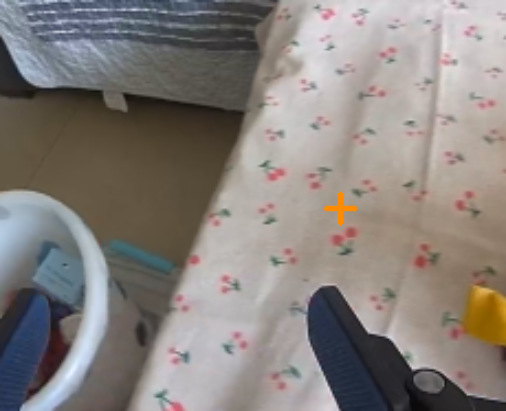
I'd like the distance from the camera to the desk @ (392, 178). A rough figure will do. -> 25 centimetres
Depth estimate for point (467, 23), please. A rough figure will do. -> 30 centimetres
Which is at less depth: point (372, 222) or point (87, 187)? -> point (372, 222)
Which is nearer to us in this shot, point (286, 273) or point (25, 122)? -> point (286, 273)
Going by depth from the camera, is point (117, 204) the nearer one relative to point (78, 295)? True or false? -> false
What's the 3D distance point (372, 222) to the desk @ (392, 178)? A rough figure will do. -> 3 centimetres
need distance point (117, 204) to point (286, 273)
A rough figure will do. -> 49 centimetres
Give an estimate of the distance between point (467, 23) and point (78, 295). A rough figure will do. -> 37 centimetres
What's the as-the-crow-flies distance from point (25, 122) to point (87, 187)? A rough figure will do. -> 28 centimetres
